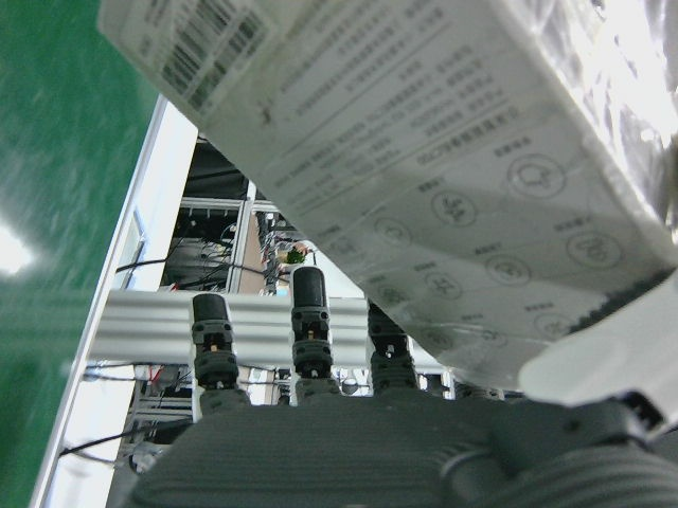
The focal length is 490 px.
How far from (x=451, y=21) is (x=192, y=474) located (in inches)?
3.57

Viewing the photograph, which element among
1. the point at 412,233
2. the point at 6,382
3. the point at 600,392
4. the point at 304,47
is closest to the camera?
the point at 600,392

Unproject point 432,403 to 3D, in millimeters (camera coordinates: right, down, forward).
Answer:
(19, 30, 102)

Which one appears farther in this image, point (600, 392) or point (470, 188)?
point (470, 188)

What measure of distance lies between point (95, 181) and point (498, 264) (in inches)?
10.09

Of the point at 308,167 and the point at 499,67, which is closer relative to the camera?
the point at 499,67

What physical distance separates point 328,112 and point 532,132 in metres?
0.041

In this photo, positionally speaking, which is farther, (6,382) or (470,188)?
(6,382)

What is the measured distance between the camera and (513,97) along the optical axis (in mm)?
84

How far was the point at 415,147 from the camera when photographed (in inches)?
4.06

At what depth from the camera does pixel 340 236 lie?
0.132 meters

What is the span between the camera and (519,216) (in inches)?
3.98

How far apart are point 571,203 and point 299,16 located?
0.219 feet

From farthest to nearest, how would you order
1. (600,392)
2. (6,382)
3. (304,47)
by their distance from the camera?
(6,382), (304,47), (600,392)

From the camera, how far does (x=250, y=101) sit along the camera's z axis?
11.1 cm

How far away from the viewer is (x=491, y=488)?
8.0 centimetres

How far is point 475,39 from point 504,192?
0.098ft

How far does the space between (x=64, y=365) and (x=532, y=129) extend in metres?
0.267

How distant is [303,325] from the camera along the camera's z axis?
0.219 m

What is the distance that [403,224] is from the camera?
0.423 ft

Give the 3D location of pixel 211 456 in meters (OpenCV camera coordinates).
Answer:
(-0.023, 0.036, 0.088)

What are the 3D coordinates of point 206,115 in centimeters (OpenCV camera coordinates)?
(-3.3, -3.4, 11.9)

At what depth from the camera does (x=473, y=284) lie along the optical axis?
0.124 metres
